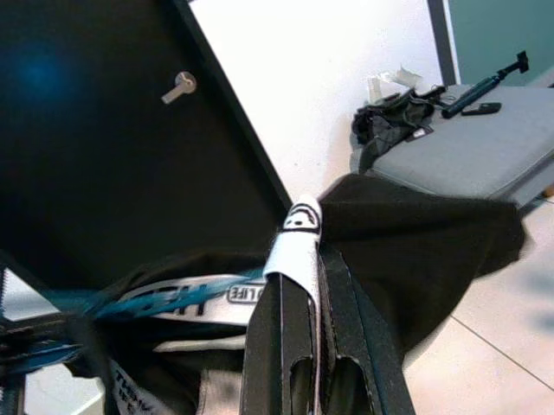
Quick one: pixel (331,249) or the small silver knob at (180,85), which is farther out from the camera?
The small silver knob at (180,85) lies farther out.
